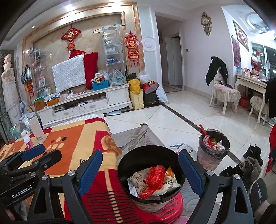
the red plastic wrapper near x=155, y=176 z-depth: 11.2 inches
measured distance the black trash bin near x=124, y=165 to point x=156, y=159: 4.9 inches
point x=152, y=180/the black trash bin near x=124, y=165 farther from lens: the black trash bin near x=124, y=165
